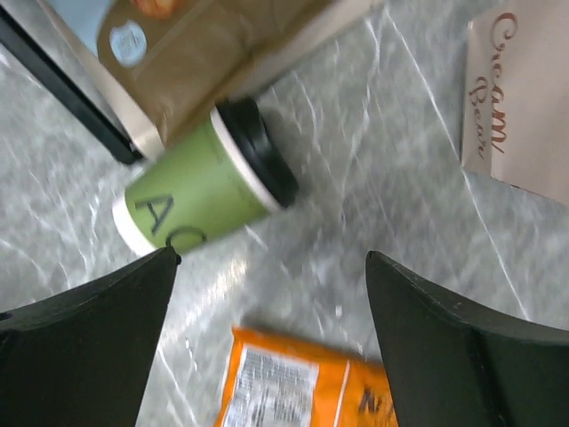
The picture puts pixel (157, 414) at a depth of 0.284 m.
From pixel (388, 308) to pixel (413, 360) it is 0.025 m.
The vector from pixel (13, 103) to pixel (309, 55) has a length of 0.268 m.
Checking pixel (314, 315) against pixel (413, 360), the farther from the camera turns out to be pixel (314, 315).
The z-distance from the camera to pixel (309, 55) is 0.303 m.
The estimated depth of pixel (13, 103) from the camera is 0.309 m.
